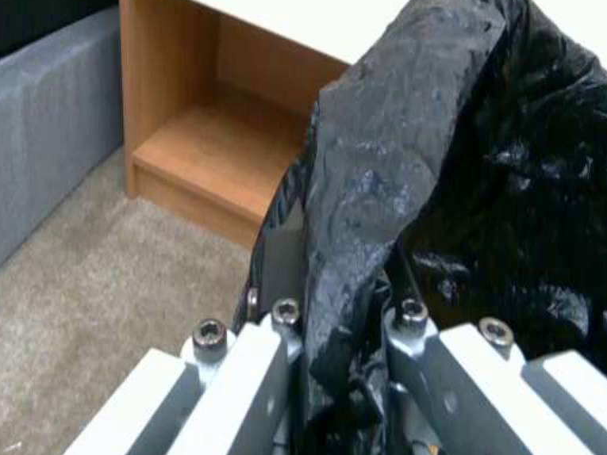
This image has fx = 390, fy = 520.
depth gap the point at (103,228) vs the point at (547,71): 404 mm.
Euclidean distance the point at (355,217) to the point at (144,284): 501 mm.
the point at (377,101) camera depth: 116 mm.
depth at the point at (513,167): 196 mm.
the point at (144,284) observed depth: 539 mm.
